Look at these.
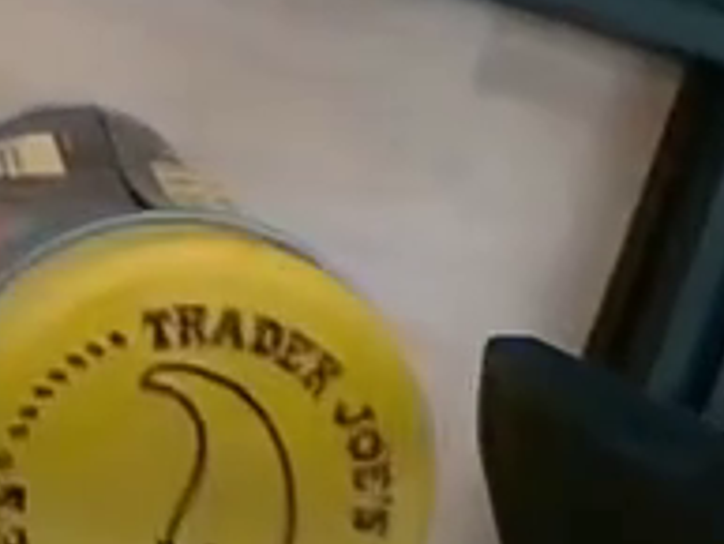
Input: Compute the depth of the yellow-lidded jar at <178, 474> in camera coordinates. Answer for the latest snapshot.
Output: around 102 millimetres
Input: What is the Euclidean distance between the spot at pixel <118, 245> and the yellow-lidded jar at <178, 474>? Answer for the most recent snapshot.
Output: around 20 millimetres
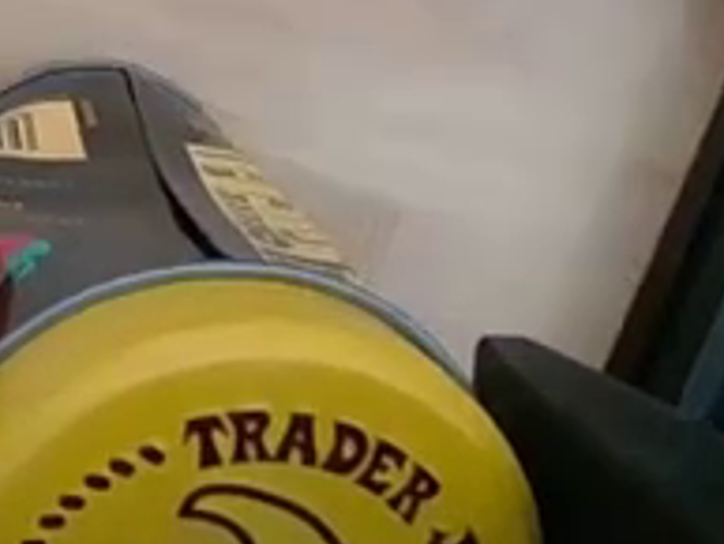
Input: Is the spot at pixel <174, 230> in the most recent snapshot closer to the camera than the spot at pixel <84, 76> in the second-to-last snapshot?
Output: yes
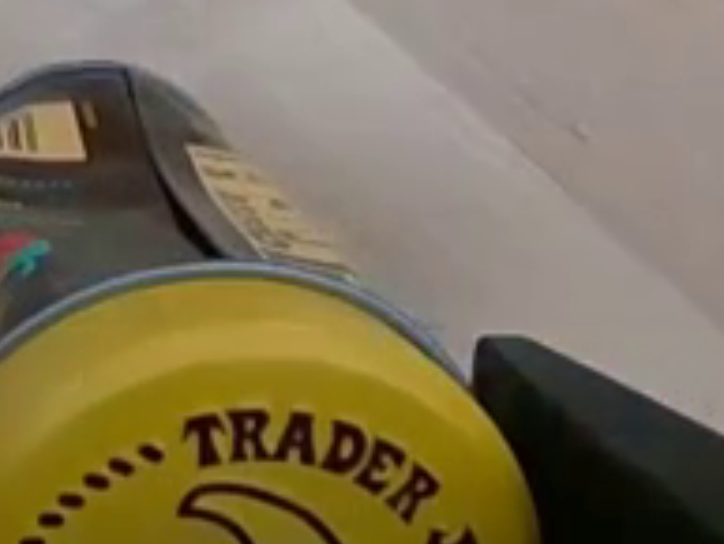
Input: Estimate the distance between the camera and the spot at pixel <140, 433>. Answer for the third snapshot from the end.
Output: around 100 millimetres
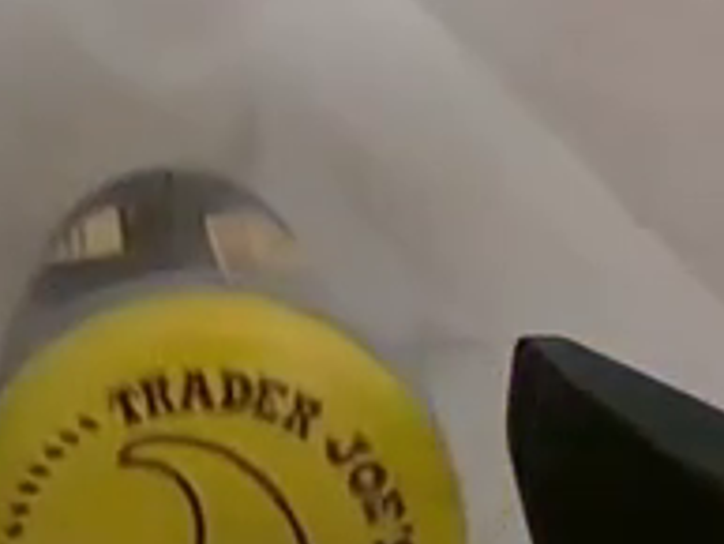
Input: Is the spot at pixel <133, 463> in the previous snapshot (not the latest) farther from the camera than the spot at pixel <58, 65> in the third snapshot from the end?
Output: no
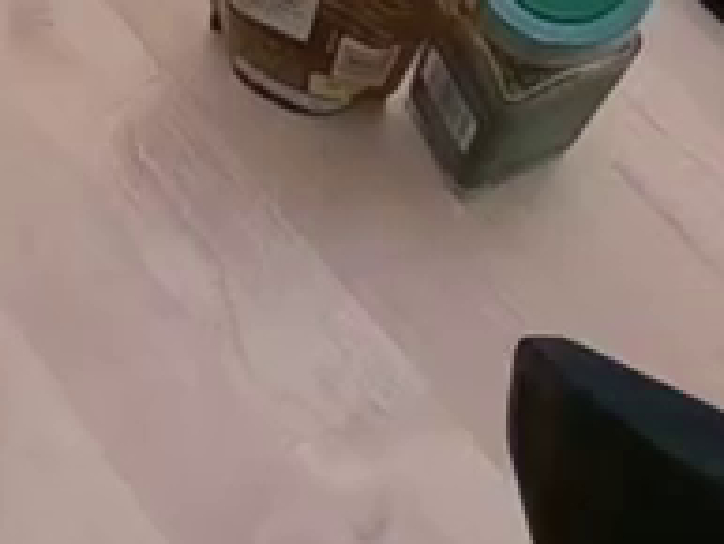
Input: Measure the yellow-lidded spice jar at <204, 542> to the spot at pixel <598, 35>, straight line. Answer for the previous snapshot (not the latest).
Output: around 141 millimetres
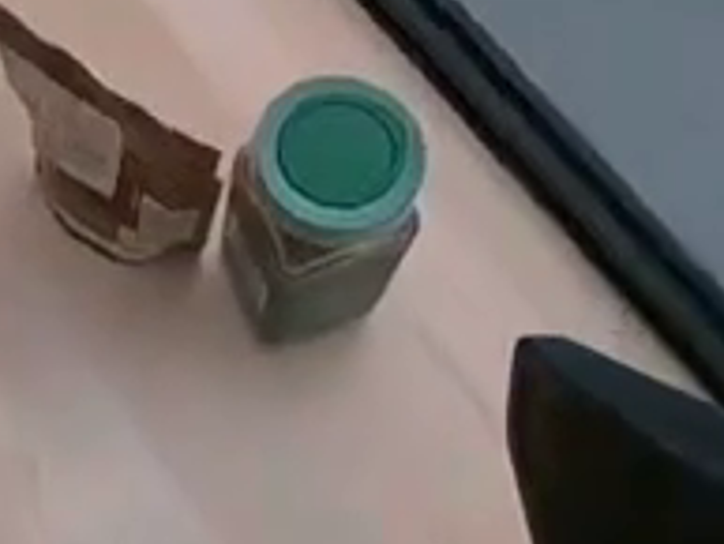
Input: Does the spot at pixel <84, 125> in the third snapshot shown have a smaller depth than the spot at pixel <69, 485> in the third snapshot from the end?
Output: no
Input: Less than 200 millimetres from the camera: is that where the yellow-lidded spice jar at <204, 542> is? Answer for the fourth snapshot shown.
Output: yes
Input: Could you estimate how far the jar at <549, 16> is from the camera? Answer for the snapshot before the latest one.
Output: around 318 millimetres
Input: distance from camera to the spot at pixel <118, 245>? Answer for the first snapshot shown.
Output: around 99 millimetres
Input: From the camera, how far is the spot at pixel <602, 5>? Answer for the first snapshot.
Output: around 211 millimetres
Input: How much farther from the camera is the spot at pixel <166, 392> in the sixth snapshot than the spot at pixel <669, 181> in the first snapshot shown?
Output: 163 millimetres
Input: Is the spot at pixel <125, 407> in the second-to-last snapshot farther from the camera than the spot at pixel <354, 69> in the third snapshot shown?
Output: yes
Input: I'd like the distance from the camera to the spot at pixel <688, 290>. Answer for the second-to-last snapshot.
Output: around 415 millimetres
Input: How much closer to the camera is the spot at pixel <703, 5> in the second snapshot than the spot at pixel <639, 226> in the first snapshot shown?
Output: 32 millimetres
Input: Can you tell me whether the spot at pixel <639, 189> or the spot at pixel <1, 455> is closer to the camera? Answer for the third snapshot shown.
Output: the spot at pixel <1, 455>
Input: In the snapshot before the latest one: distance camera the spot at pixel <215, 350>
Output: around 393 millimetres
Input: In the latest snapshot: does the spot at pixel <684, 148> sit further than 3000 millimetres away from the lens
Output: no
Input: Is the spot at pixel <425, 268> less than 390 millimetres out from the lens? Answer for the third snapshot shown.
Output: yes
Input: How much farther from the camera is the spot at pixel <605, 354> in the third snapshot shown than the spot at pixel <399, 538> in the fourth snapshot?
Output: 141 millimetres
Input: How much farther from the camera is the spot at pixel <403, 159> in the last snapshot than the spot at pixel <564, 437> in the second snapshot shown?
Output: 232 millimetres
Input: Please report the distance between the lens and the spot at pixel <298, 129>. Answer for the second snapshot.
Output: around 195 millimetres
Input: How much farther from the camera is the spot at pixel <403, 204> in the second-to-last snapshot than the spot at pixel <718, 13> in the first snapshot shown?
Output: 194 millimetres
